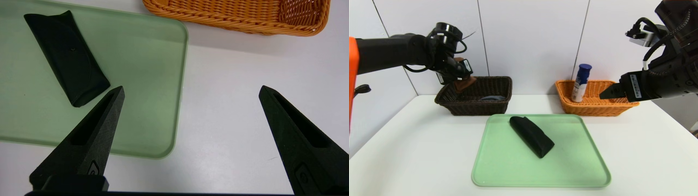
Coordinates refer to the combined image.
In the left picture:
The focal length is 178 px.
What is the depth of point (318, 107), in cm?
36.2
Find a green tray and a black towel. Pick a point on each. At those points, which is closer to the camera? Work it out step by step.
Green tray: at (153, 82), depth ≈ 34.7 cm
Black towel: at (68, 57), depth ≈ 30.5 cm
Comparison: 30.5 < 34.7
Answer: black towel
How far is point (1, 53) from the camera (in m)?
0.333
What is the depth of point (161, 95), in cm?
34.6
